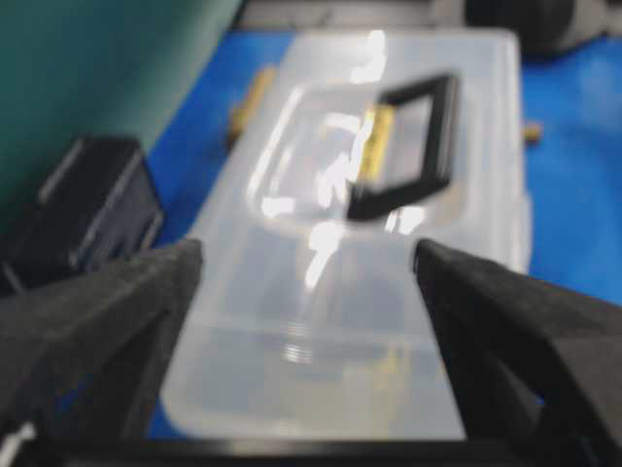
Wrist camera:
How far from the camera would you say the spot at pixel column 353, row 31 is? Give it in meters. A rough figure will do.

0.79

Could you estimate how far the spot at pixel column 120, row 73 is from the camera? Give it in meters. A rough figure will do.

0.58

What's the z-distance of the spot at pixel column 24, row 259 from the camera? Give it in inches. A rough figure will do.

15

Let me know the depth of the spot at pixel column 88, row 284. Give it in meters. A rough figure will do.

0.12

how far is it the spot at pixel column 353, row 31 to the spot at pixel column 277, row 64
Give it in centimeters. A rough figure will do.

12

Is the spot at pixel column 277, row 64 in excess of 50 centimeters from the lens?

Yes

